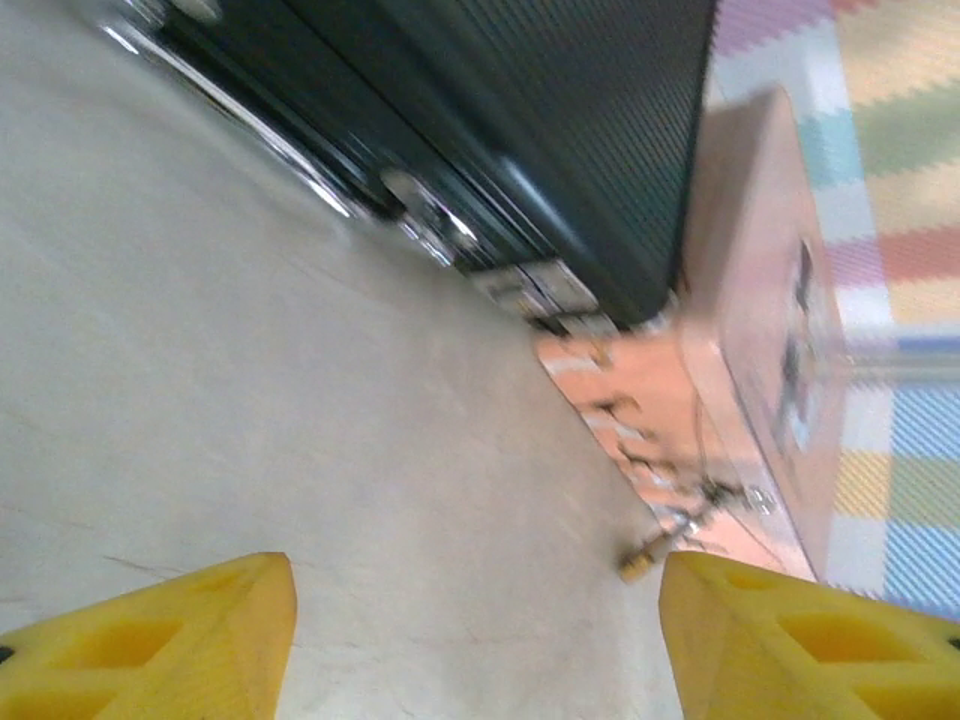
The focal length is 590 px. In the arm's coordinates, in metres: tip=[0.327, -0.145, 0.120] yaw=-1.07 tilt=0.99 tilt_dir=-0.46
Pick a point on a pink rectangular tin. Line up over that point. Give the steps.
Pink rectangular tin: at (750, 300)
Going straight down, the gripper lands at: (179, 508)
Gap right in the image ≈ 0.195 m
Gap up in the image ≈ 0.068 m
Image right, in the arm's axes = (cos(yaw), sin(yaw)) = (cos(-1.07), sin(-1.07)) = (0.480, -0.877)
Image up, in the arm's axes = (-sin(yaw), cos(yaw)) = (0.877, 0.480)
Move = gap right × image right + gap up × image up = 0.195 × (0.480, -0.877) + 0.068 × (0.877, 0.480) = (0.153, -0.138) m
Target = tip + move = (0.327, -0.145) + (0.153, -0.138) = (0.480, -0.283) m
Distance to move = √(0.153² + (-0.138)²) = 0.206 m
Lined up already (within 0.02 m)? 0.206 ≥ 0.02, so no
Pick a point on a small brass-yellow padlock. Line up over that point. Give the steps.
Small brass-yellow padlock: at (639, 564)
Going straight down, the gripper lands at: (179, 508)
Gap right in the image ≈ 0.241 m
Gap up in the image ≈ -0.067 m
Image right, in the arm's axes = (cos(yaw), sin(yaw)) = (cos(-1.07), sin(-1.07)) = (0.480, -0.877)
Image up, in the arm's axes = (-sin(yaw), cos(yaw)) = (0.877, 0.480)
Move = gap right × image right + gap up × image up = 0.241 × (0.480, -0.877) + (-0.067) × (0.877, 0.480) = (0.057, -0.244) m
Target = tip + move = (0.327, -0.145) + (0.057, -0.244) = (0.384, -0.389) m
Distance to move = √(0.057² + (-0.244)²) = 0.251 m
Lined up already (within 0.02 m)? 0.251 ≥ 0.02, so no
